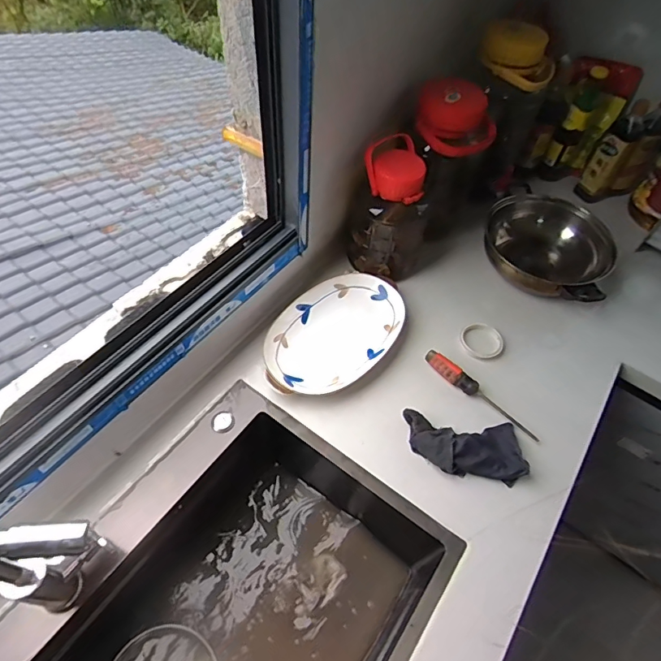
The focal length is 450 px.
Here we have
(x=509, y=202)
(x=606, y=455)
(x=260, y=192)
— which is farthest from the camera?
(x=606, y=455)

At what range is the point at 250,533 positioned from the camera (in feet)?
2.66

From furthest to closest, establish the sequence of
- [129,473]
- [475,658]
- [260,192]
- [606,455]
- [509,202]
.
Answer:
[606,455] > [509,202] > [260,192] > [129,473] > [475,658]

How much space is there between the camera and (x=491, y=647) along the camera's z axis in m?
0.59

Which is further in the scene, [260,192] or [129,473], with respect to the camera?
[260,192]

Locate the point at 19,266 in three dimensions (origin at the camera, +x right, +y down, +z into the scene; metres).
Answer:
(-0.458, -0.094, 0.670)

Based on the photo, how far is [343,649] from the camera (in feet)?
2.38

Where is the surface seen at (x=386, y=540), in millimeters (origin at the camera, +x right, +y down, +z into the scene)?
(100, 371, 804)

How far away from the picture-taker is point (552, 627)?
1513 mm

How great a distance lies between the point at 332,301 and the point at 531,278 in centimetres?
38.7

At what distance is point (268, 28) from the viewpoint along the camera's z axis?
59.0cm

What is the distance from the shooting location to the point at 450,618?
609 millimetres

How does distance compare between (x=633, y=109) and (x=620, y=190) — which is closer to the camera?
(x=633, y=109)

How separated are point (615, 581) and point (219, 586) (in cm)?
126.8

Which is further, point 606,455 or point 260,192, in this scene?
point 606,455

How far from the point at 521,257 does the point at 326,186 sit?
0.92m

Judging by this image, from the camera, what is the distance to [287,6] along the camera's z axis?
556 mm

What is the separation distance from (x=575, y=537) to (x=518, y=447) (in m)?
0.88

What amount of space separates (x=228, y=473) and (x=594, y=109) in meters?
1.18

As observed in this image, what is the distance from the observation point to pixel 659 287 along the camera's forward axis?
3.329 ft

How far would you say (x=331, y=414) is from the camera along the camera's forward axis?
30.07 inches

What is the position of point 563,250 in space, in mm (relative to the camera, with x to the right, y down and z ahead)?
(523, -180, 1022)

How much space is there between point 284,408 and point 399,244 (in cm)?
38.5
